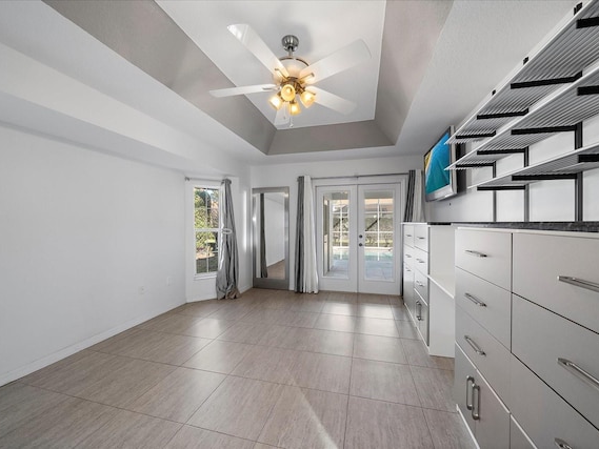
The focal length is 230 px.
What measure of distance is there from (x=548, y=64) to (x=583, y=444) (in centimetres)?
149

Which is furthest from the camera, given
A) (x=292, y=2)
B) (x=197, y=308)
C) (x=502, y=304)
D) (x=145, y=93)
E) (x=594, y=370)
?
(x=197, y=308)

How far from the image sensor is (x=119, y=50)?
1.66 meters

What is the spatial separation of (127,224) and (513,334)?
12.8 feet

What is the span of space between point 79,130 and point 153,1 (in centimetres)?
136

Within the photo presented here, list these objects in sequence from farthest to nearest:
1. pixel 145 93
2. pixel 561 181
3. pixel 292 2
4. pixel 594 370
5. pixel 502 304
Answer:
pixel 145 93 → pixel 292 2 → pixel 561 181 → pixel 502 304 → pixel 594 370

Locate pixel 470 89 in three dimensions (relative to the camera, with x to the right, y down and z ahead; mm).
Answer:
(1442, -1132, 1904)

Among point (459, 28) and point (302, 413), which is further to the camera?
point (302, 413)

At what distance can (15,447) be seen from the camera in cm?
152

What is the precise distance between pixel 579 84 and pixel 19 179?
3771mm

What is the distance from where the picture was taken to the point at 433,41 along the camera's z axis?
56.9 inches

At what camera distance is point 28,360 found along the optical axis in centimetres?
225

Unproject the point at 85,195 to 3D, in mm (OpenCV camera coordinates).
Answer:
(-2349, -325, 2725)

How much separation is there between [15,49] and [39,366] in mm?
2607

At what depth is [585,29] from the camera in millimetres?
858

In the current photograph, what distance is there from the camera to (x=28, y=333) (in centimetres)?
227

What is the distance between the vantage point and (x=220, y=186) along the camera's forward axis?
14.0 ft

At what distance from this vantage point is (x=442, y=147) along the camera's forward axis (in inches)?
102

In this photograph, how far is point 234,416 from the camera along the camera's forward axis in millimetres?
1656

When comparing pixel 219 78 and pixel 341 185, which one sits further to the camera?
pixel 341 185

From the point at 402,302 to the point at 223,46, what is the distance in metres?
4.07

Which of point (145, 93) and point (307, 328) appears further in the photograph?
point (307, 328)

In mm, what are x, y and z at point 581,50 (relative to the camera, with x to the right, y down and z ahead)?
(1234, -757, 962)
